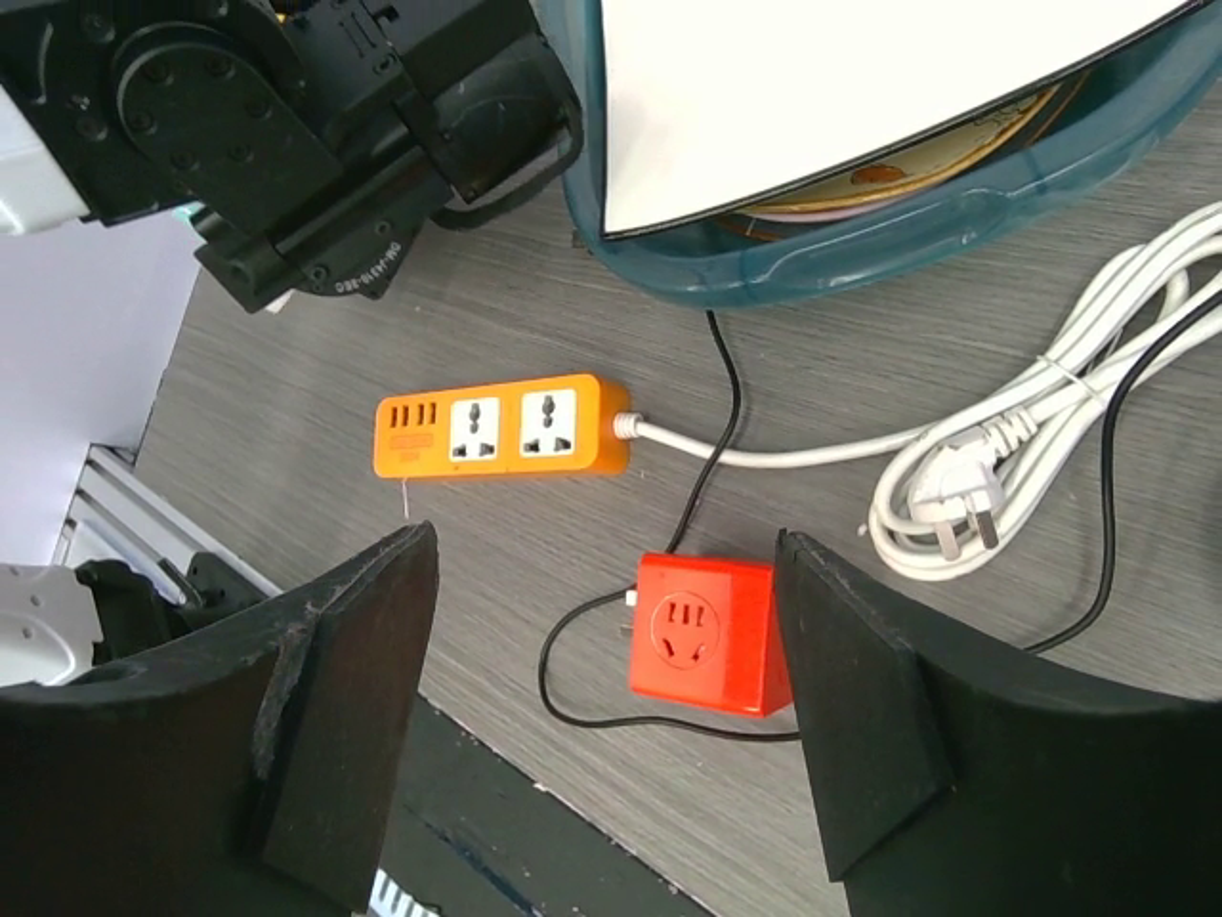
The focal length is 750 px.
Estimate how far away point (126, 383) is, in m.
0.69
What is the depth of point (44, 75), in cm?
17.1
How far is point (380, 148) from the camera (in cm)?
23.8
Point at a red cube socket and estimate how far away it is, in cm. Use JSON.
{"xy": [707, 631], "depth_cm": 29.9}
